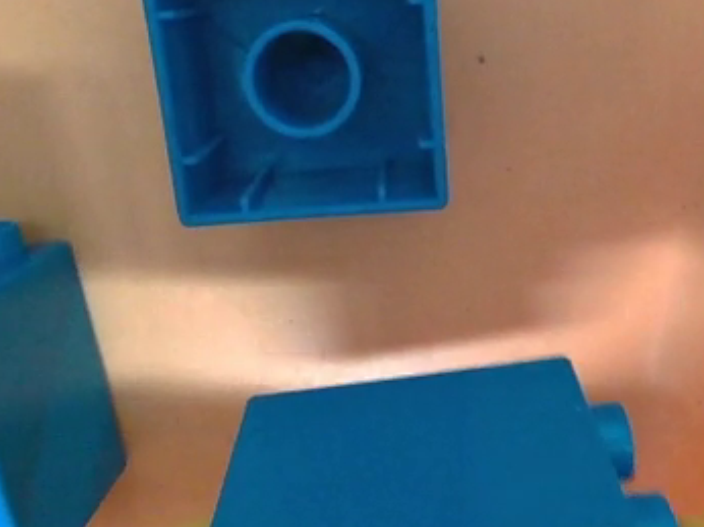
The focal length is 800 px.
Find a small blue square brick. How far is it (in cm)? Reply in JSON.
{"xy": [267, 1], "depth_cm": 9.6}
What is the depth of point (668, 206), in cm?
12.0
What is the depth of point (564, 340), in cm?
12.7
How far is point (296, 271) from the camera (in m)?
0.122
